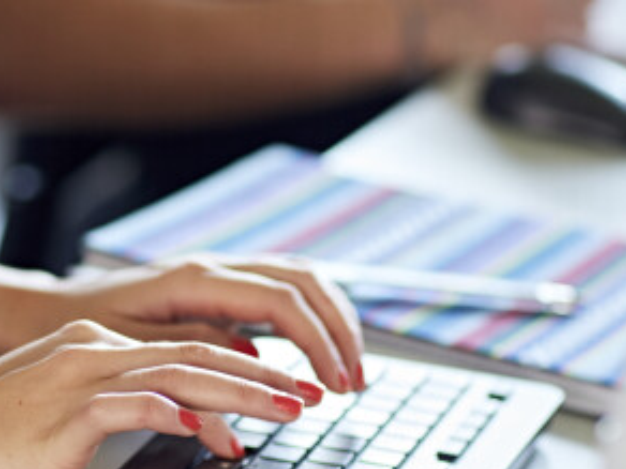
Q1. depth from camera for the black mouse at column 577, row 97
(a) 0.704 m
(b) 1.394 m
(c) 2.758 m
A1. b

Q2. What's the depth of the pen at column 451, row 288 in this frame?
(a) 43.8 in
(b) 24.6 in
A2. a

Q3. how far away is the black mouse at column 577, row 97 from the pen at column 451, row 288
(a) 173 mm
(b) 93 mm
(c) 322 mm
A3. c

